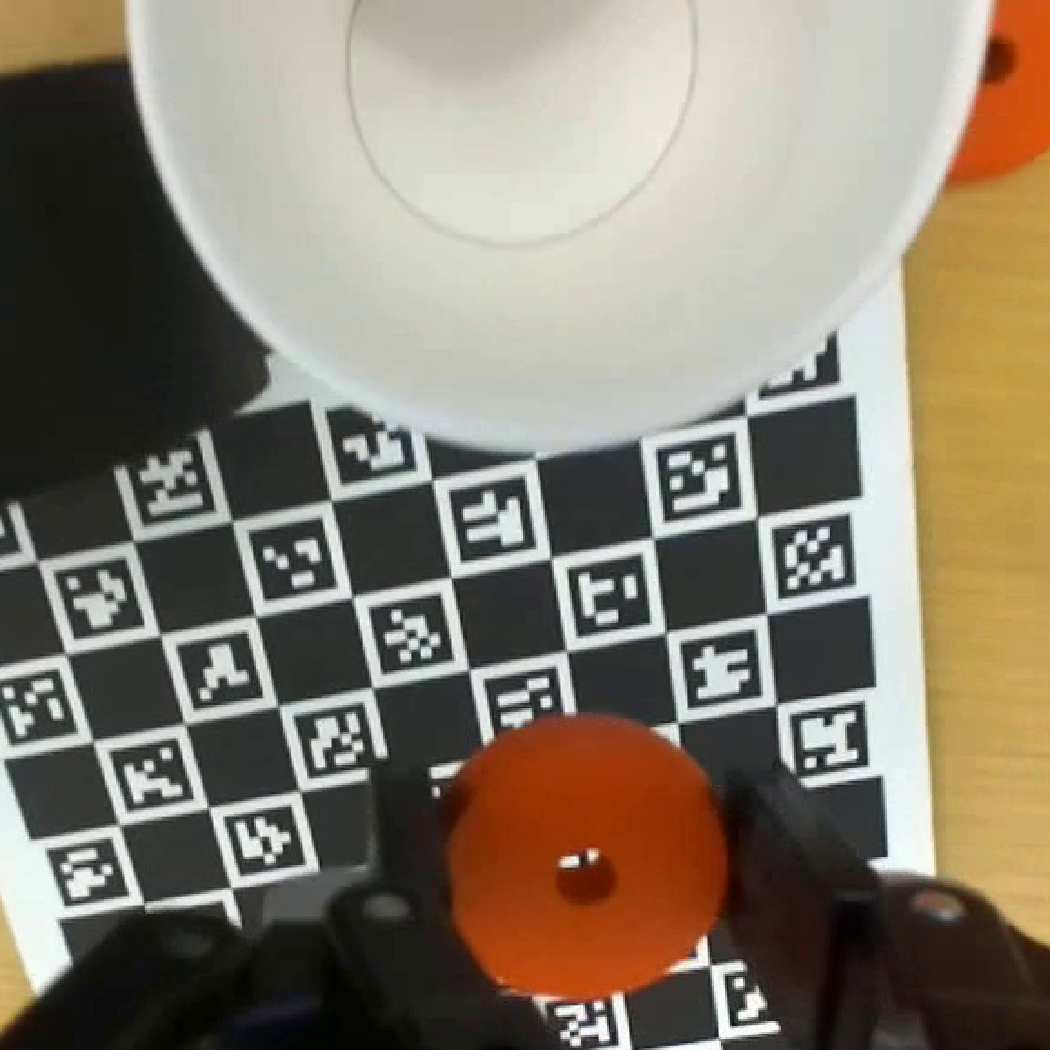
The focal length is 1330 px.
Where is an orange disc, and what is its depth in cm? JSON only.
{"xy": [591, 856], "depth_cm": 16.6}
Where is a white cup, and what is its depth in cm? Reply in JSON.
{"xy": [549, 206], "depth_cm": 23.8}
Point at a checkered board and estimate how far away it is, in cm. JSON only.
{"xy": [315, 596], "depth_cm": 26.5}
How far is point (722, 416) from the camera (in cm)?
24.8
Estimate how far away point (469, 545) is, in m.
0.260
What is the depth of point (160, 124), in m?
0.142
